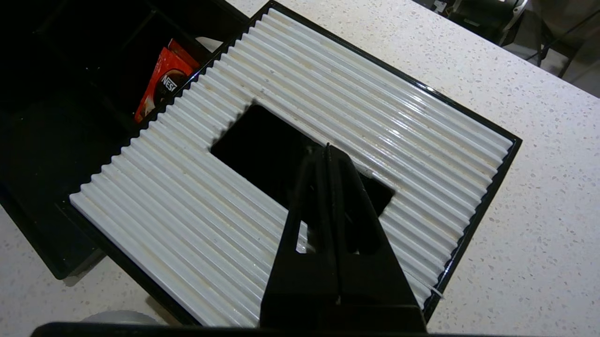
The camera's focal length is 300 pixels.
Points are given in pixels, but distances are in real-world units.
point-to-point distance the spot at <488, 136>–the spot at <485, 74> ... 249 mm
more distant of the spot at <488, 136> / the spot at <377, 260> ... the spot at <488, 136>
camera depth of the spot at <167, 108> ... 130 mm
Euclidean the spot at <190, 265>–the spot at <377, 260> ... 65 mm
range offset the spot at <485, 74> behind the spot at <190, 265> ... 217 mm
